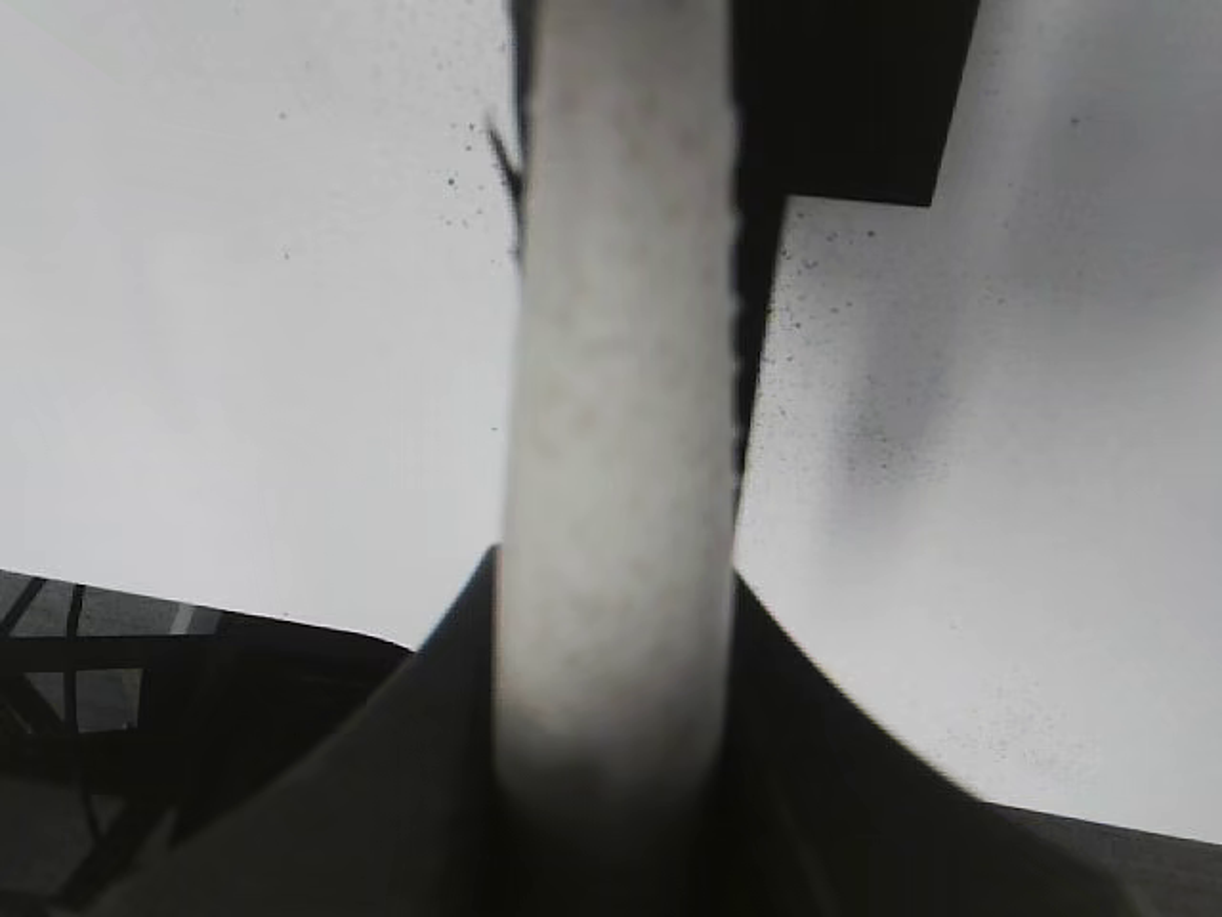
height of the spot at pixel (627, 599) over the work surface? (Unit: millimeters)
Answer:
Measured up from the work surface, the spot at pixel (627, 599) is at 133 mm.
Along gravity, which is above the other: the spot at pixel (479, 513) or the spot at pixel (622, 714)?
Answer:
Of the spot at pixel (479, 513) and the spot at pixel (622, 714), the spot at pixel (622, 714) is higher.
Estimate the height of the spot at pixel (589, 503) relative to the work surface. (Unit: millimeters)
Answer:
The spot at pixel (589, 503) is 130 mm above the work surface.
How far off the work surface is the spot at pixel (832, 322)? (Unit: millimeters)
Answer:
The spot at pixel (832, 322) is 0 mm above the work surface.
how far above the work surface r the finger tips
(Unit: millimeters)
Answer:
The fingertips are 102 mm off the work surface.
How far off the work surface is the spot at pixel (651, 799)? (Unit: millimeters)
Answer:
The spot at pixel (651, 799) is 141 mm above the work surface.
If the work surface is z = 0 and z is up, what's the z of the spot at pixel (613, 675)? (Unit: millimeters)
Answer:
The spot at pixel (613, 675) is 137 mm above the work surface.
